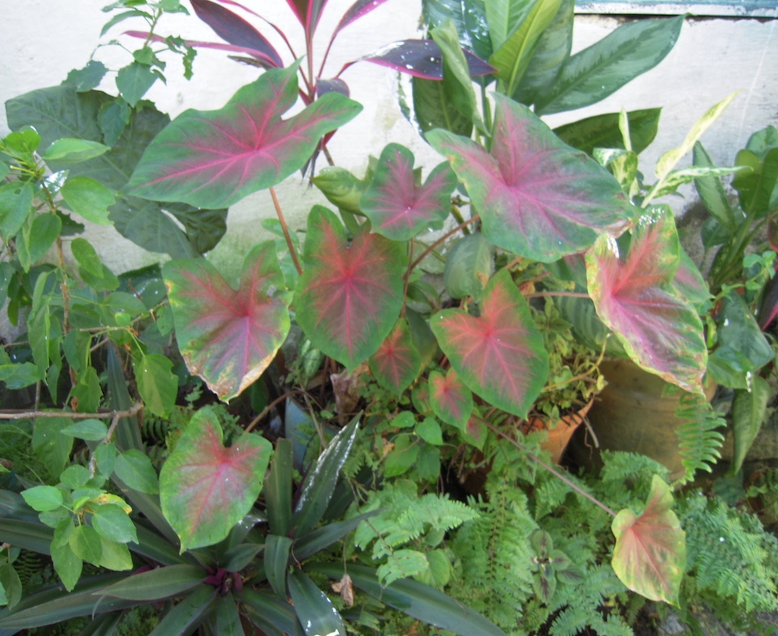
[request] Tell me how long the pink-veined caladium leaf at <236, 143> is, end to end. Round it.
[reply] about 28 cm
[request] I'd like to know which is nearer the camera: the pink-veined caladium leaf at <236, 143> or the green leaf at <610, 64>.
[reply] the pink-veined caladium leaf
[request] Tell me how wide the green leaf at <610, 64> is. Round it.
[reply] about 7 cm
